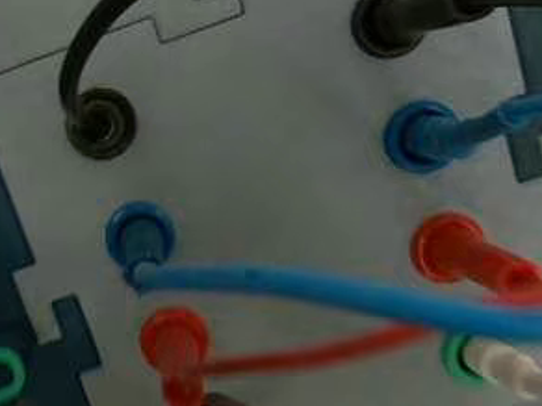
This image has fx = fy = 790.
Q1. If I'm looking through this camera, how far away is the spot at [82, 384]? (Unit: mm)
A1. 163

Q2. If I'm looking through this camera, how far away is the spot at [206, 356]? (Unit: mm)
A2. 168

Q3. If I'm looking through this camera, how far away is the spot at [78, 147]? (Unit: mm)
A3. 155

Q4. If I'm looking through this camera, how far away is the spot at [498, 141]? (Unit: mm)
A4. 175

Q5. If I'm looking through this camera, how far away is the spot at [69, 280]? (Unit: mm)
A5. 160

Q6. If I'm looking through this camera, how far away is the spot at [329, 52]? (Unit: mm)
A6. 166

